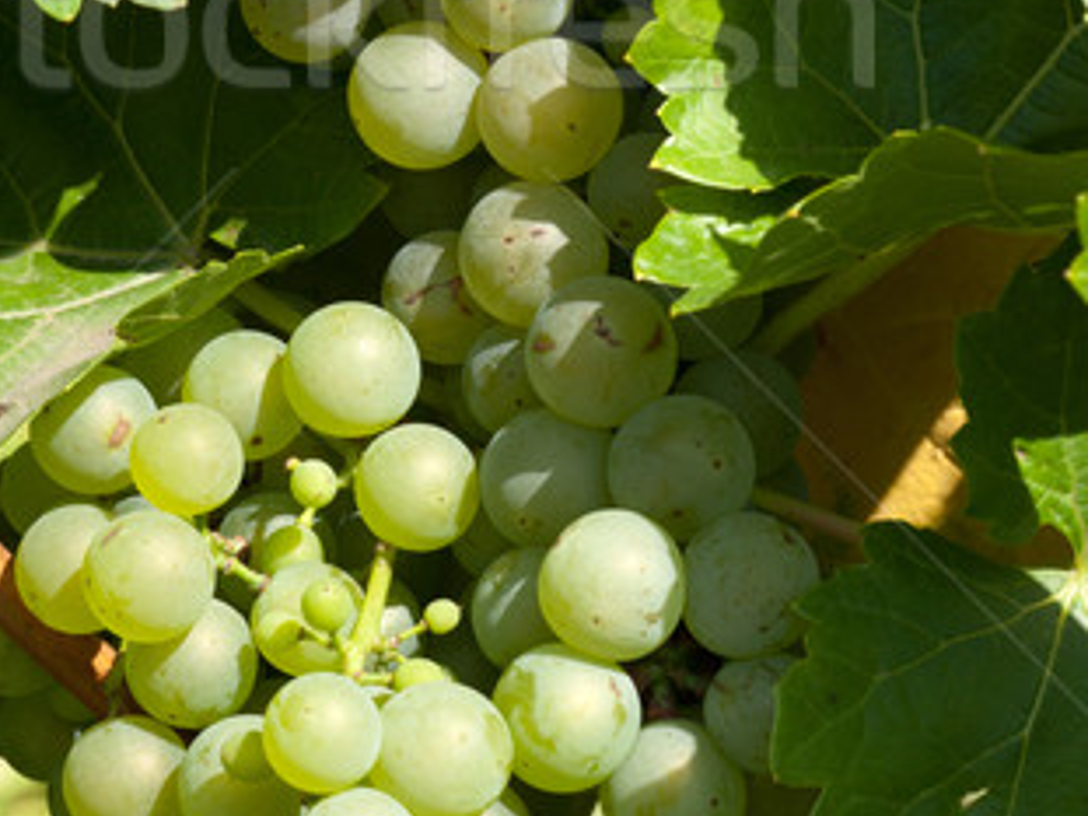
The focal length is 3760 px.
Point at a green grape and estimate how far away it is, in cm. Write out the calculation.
Pixel: (613, 586)
Edge pixels: (603, 656), (620, 509)
Apparent size = √((620 - 603)² + (656 - 509)²) = 148 px
True size ≈ 1.4 cm
Distance from the camera = focal length × true size / apparent size = 3760 × 1.4 / 148 = 35.6 cm
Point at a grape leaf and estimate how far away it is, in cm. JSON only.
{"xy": [50, 201], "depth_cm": 39.8}
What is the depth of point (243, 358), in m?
0.38
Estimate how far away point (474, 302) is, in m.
0.39
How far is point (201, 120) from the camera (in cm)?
40.4
